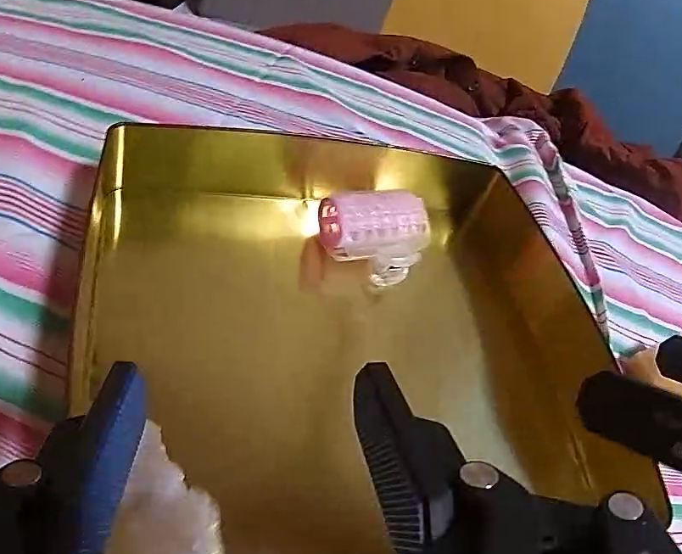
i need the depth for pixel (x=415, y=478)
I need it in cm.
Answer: The camera is 8.6 centimetres from pixel (x=415, y=478).
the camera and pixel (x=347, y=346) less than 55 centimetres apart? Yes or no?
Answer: yes
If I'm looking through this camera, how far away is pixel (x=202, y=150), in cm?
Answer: Approximately 30.9 centimetres.
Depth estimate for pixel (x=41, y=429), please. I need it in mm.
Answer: Roughly 202 millimetres.
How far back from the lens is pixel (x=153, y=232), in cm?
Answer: 29.9 centimetres.
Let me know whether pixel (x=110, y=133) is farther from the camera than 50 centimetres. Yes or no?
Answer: no
